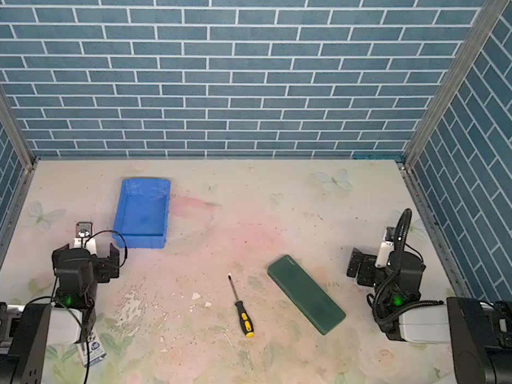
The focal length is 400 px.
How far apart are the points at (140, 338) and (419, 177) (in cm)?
95.8
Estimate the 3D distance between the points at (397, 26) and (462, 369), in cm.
77.2
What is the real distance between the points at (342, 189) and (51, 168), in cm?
87.2
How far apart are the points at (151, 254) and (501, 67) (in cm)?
91.6
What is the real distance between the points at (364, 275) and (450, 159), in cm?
45.4
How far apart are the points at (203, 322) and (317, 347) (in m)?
0.258
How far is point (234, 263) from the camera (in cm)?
101.0
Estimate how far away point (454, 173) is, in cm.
105.5
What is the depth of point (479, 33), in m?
0.936
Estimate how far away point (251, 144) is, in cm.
123.4
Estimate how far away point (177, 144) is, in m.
1.232
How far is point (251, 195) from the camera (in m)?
1.157
